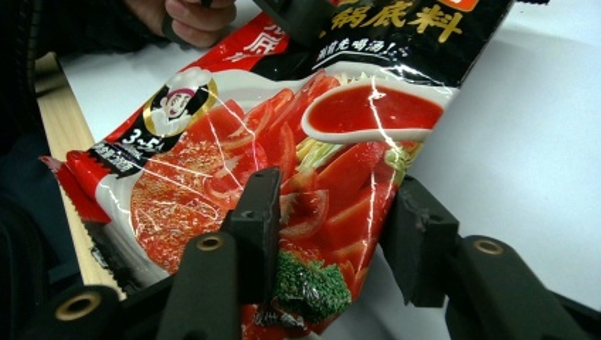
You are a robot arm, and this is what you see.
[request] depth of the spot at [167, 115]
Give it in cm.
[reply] 17.4cm.
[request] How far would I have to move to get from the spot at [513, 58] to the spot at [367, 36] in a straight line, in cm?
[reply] 10.1cm.
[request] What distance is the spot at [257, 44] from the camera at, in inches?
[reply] 7.2in.
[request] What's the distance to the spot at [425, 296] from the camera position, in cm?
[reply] 7.4cm.
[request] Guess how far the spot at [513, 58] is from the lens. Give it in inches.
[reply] 6.6in.
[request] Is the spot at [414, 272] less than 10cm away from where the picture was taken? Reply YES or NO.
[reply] YES.
